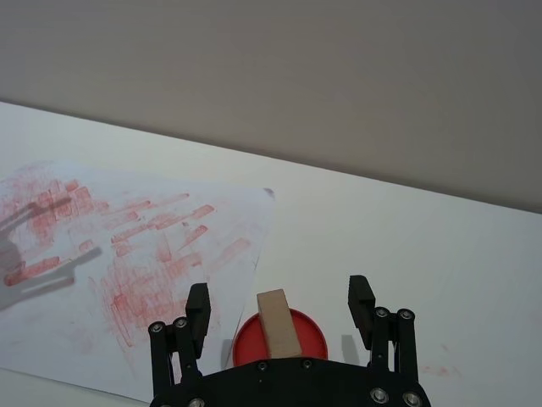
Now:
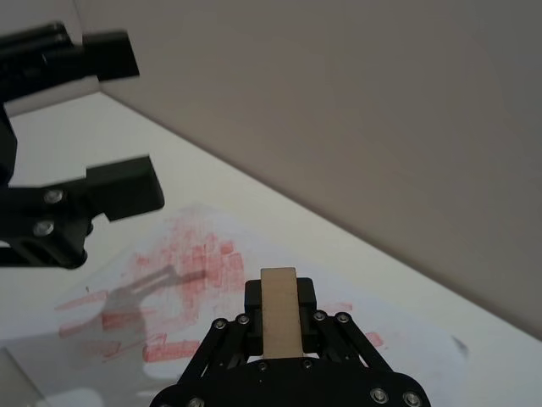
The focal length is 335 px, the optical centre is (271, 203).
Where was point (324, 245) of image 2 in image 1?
[159, 160]
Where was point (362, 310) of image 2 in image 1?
[196, 194]
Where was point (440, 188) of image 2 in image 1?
[222, 82]
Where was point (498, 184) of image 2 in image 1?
[251, 64]
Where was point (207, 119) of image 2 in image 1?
[23, 84]
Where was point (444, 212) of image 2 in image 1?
[232, 101]
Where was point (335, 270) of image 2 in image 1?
[171, 174]
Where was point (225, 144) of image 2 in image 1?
[50, 105]
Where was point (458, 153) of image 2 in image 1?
[220, 48]
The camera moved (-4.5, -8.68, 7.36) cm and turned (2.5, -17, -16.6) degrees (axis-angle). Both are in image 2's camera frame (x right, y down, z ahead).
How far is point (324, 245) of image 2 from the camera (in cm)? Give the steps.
Match in image 1: (159, 160)
Lens distortion: small
Without the rotation = (159, 160) rotated by (-2.5, 17, 16.6) degrees = (275, 162)
Parallax in y = 162 - 245 = -83 px
Pixels from centre = 162 - 203 = -41 px
Depth = (focal length * move down - pixels from centre * move ahead) / parallax = (335 * (-8.68) - (-41) * 7.36) / (-83) = (-2907.8 - (-301.76)) / (-83) = -2606.04 / (-83) = 31.4 cm
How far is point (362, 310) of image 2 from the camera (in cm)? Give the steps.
Match in image 1: (196, 194)
Lens distortion: small
Without the rotation = (196, 194) rotated by (-2.5, 17, 16.6) degrees = (299, 202)
Parallax in y = 202 - 310 = -108 px
Pixels from centre = 202 - 203 = -1 px
Depth = (focal length * move down - pixels from centre * move ahead) / parallax = (335 * (-8.68) - (-1) * 7.36) / (-108) = (-2907.8 - (-7.36)) / (-108) = -2900.44 / (-108) = 26.9 cm
